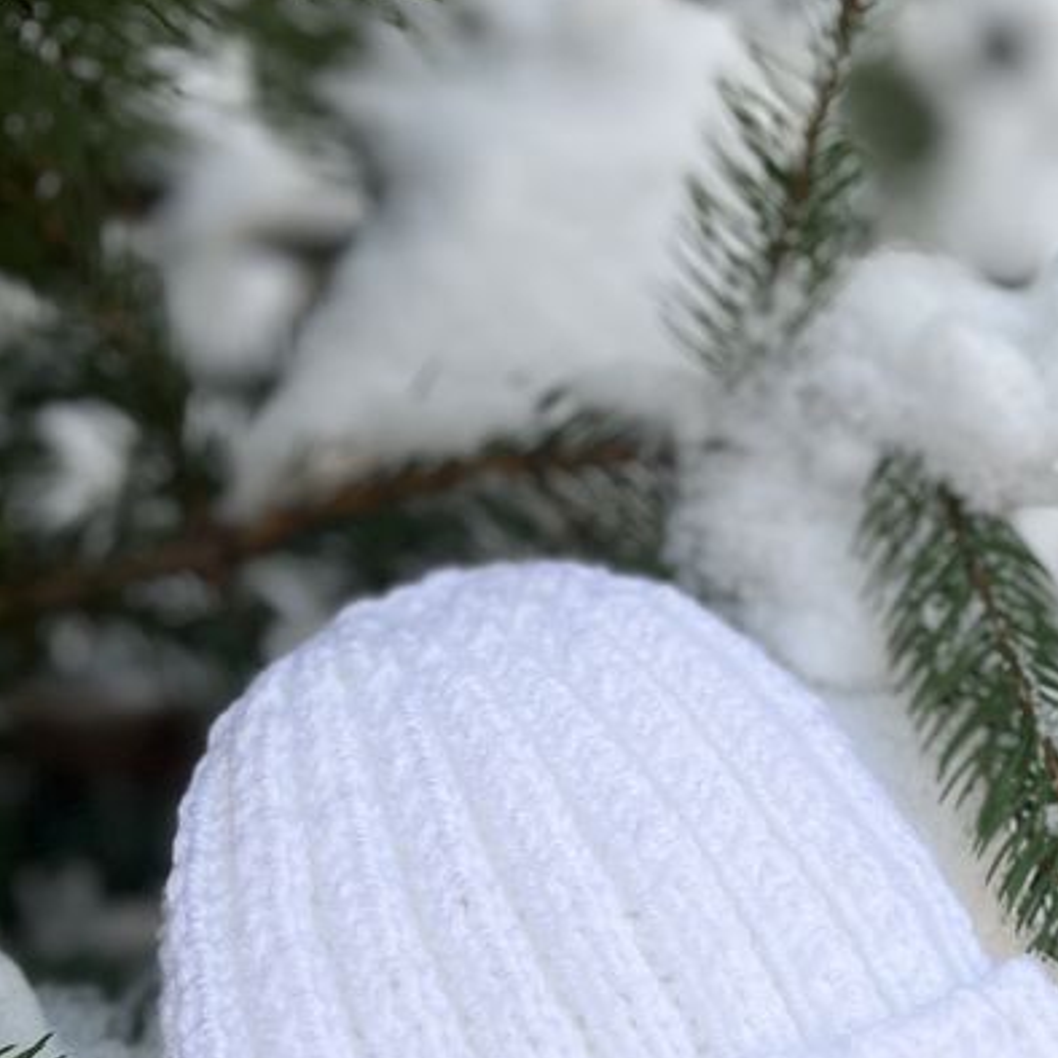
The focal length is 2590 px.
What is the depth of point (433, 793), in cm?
46.1
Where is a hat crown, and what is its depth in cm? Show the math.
Location: (519, 887)
Endpoints: (173, 1008), (866, 766)
Size in the image = √((866 − 173)² + (1008 − 766)²) = 734 px
Physical size ≈ 12.8 cm
Distance from the camera = focal length × physical size ÷ size in the image = 2590 × 12.8 ÷ 734 = 45.2 cm
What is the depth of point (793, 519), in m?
0.555
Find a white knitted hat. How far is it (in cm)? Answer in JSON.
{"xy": [567, 1056], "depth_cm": 43.7}
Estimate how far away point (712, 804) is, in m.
0.457
